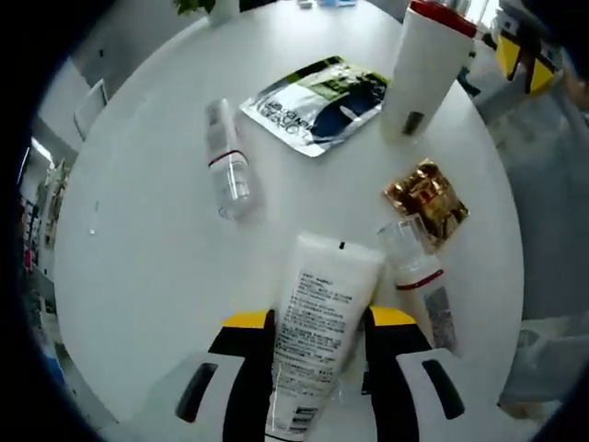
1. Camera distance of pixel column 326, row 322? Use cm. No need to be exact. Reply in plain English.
Its depth is about 10 cm.
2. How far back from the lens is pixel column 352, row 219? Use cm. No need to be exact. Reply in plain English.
Roughly 14 cm.
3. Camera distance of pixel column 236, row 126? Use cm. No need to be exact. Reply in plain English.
17 cm.
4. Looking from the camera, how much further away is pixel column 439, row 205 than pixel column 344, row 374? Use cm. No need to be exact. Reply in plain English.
Pixel column 439, row 205 sits 3 cm further back.
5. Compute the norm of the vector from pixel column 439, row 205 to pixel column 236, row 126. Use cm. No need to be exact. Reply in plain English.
The distance is about 20 cm.
